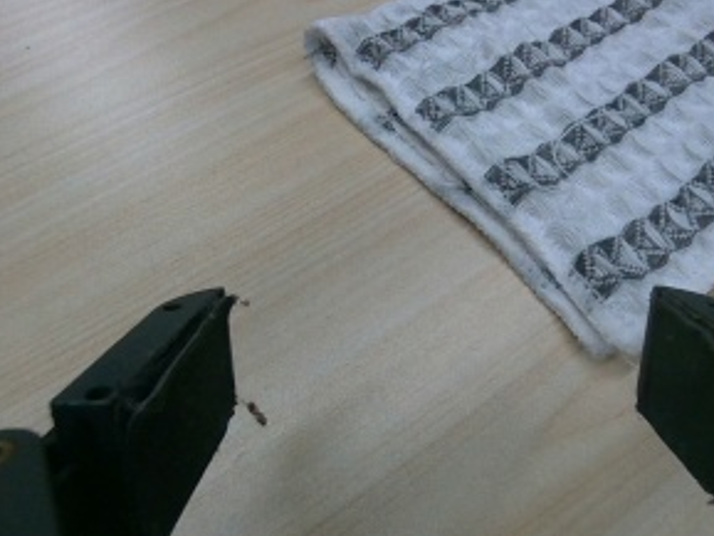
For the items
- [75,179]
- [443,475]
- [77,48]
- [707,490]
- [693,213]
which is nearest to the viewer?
[707,490]

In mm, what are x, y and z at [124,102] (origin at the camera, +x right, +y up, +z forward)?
(-77, 55, 183)

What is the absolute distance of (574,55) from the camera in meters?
0.18

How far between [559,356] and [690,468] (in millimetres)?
47

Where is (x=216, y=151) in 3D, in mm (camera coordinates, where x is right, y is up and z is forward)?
(-43, 36, 168)

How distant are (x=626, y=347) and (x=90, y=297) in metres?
0.14

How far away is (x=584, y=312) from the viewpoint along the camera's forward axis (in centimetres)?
12.7

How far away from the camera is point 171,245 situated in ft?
0.49

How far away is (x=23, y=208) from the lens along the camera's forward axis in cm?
16.2

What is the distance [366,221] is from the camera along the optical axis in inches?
5.87

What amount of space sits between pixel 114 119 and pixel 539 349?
14.9 cm

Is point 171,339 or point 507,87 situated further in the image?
point 507,87

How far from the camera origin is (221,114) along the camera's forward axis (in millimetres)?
176

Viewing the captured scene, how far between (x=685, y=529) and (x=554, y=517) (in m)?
0.03

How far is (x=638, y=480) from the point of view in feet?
0.35

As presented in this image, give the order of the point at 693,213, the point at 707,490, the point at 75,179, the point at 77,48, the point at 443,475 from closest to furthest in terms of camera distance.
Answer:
the point at 707,490, the point at 443,475, the point at 693,213, the point at 75,179, the point at 77,48

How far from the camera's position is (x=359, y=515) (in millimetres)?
110

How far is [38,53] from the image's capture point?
20.0 cm

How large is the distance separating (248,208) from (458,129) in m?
0.07

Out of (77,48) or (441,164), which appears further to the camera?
(77,48)

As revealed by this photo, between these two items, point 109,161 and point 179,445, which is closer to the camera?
point 179,445

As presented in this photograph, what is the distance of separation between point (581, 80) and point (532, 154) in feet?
0.12

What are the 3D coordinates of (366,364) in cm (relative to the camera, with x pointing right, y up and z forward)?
(0.3, -2.3, 12.7)
